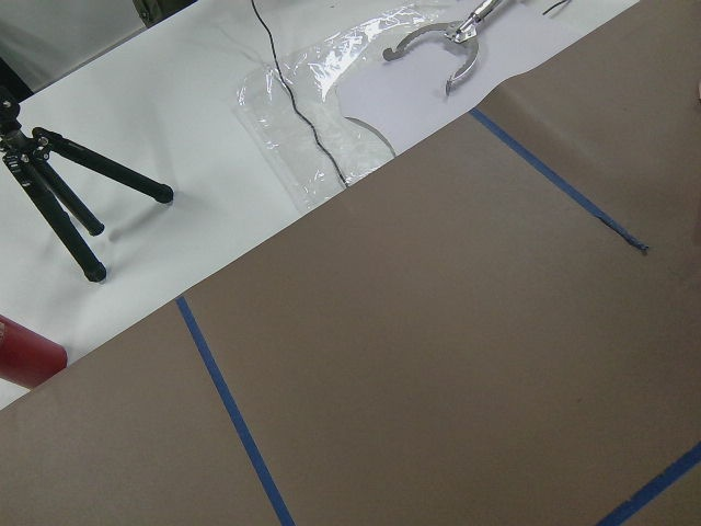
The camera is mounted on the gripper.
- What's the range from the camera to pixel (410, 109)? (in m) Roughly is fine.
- Around 0.77 m
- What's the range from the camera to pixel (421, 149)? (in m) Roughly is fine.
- Around 0.59 m
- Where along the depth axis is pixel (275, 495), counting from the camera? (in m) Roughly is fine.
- Around 0.44 m
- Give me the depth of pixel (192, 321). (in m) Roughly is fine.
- Around 0.54 m
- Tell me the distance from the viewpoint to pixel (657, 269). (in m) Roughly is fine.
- Around 0.47 m
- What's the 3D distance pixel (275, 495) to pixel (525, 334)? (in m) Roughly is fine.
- Around 0.26 m
